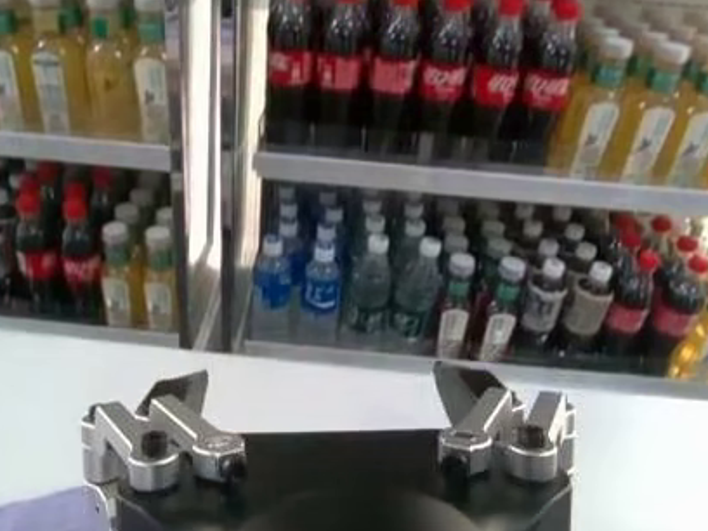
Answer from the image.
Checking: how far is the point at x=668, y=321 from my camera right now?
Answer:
36.3 in
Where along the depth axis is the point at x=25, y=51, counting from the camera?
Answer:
29.9 in
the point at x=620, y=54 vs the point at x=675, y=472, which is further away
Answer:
The point at x=620, y=54
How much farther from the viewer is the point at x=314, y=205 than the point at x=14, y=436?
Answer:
30.2 in
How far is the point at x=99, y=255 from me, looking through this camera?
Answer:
35.5 in
